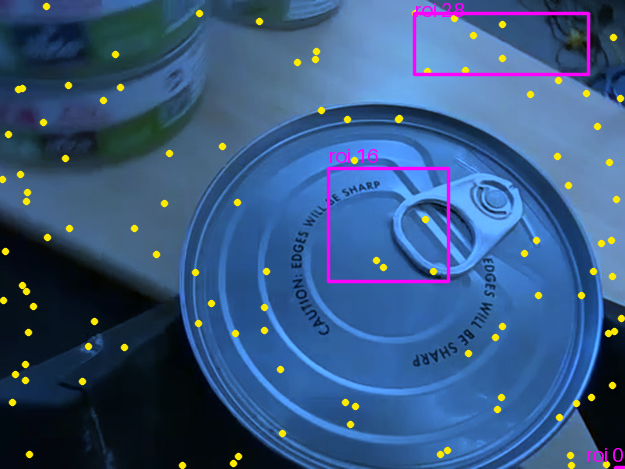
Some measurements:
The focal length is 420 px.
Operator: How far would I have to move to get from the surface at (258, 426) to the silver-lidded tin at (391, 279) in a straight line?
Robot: About 3.7 centimetres, straight-line.
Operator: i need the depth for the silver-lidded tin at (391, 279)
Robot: The camera is 8.6 centimetres from the silver-lidded tin at (391, 279).
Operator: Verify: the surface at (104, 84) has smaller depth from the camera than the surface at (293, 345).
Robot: No.
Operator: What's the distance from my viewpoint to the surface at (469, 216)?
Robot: It's 8.9 centimetres away.
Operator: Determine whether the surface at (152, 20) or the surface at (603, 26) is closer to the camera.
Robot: The surface at (152, 20), by the look of it.
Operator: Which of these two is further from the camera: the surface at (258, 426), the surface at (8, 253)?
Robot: The surface at (8, 253), it's more distant.
